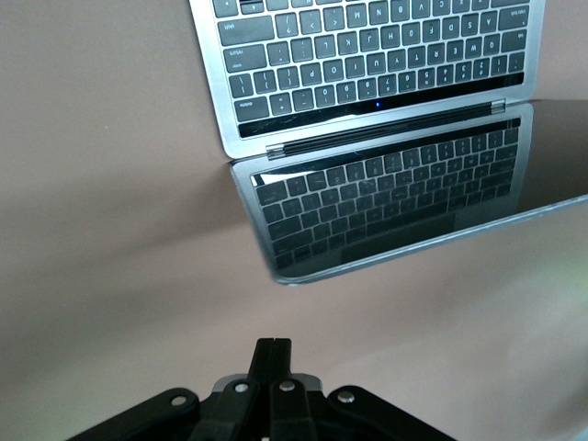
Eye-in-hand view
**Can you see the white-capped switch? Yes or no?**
no

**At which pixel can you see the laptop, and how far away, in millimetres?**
[367, 64], 294 mm

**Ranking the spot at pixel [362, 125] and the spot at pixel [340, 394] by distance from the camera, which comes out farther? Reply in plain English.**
The more distant is the spot at pixel [362, 125].

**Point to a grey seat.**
I don't see the grey seat anywhere in the frame.

